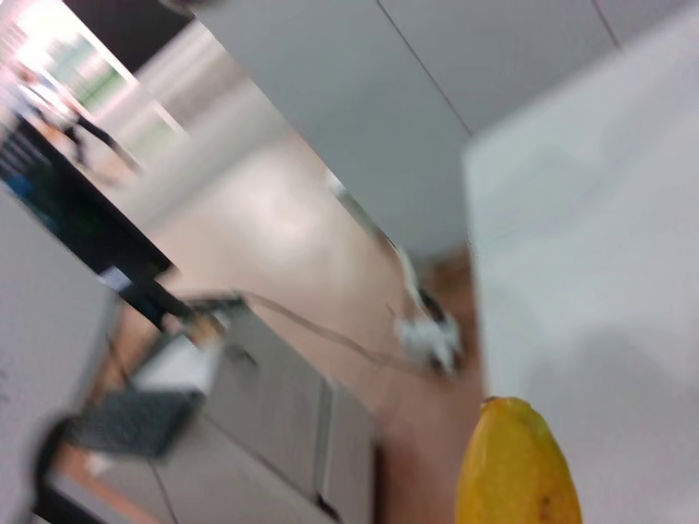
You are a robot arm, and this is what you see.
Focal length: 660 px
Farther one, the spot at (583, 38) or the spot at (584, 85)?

the spot at (583, 38)

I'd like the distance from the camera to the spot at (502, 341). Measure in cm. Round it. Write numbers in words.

fifty-one centimetres

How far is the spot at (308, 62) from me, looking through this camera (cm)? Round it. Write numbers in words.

one hundred thirty-nine centimetres

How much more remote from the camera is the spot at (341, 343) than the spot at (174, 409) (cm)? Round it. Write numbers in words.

eighty-eight centimetres

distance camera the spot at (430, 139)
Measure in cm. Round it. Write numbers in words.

one hundred forty-nine centimetres

